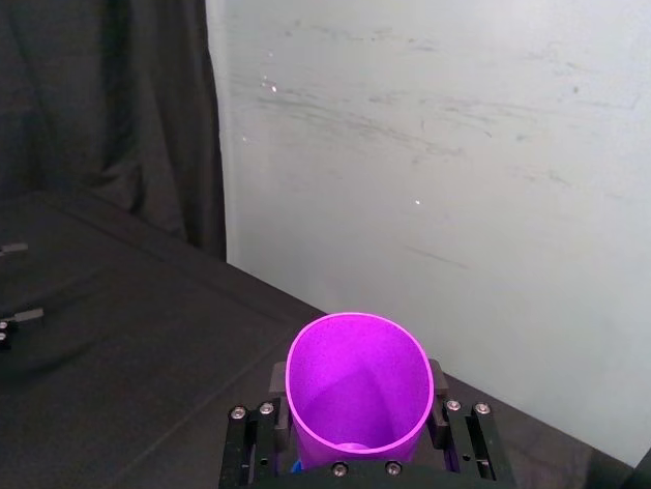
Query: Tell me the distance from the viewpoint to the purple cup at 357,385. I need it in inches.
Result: About 7.7 in
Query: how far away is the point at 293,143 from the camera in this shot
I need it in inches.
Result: About 31.0 in
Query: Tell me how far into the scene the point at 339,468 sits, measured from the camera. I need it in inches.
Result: About 4.6 in
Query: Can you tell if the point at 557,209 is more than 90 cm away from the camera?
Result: No
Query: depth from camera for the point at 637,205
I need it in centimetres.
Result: About 50.4 cm
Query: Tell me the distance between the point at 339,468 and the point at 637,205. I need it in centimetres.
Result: About 55.9 cm
